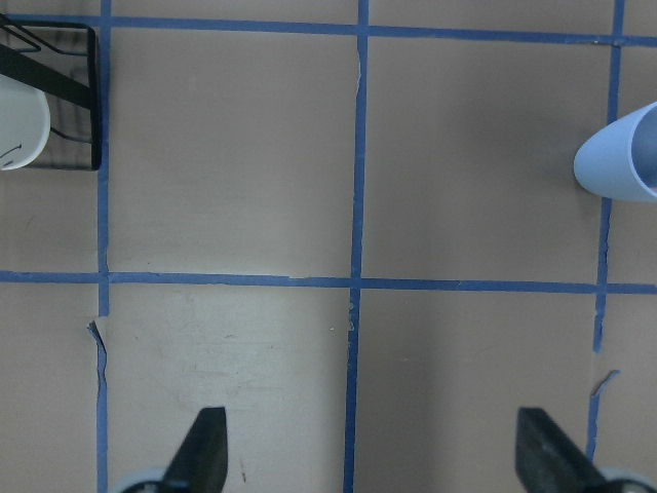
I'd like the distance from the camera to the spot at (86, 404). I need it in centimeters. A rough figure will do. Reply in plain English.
The spot at (86, 404) has a depth from the camera of 46 cm.

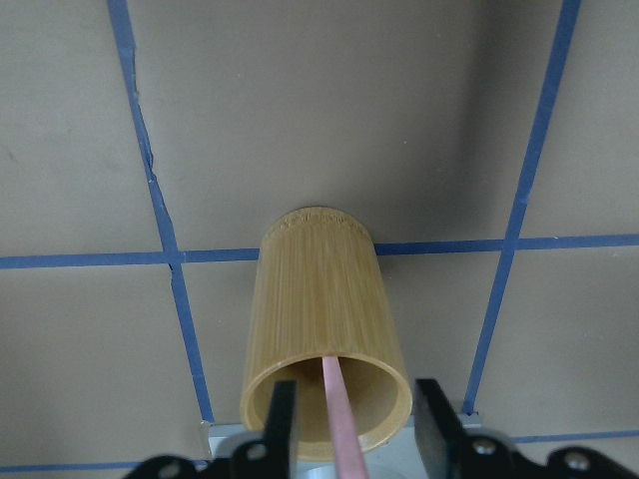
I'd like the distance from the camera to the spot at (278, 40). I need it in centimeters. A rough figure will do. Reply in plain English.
The spot at (278, 40) has a depth from the camera of 25 cm.

